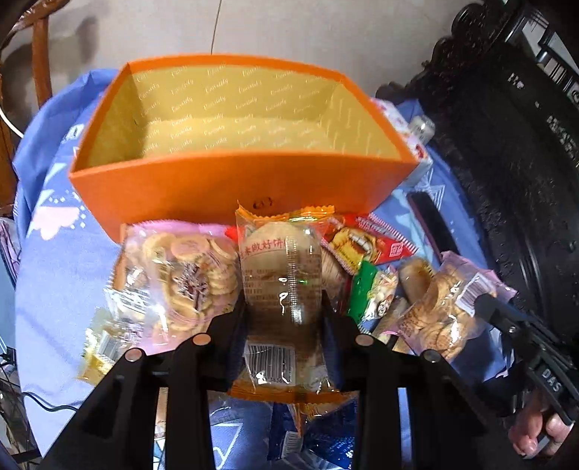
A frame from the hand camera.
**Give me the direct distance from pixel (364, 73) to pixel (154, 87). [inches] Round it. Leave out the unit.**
19

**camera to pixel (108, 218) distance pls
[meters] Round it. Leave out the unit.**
0.15

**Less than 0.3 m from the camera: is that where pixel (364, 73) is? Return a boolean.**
False

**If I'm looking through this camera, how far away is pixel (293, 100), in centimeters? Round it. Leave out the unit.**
34

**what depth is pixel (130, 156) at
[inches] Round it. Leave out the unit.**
9

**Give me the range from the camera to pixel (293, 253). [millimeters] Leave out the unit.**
103

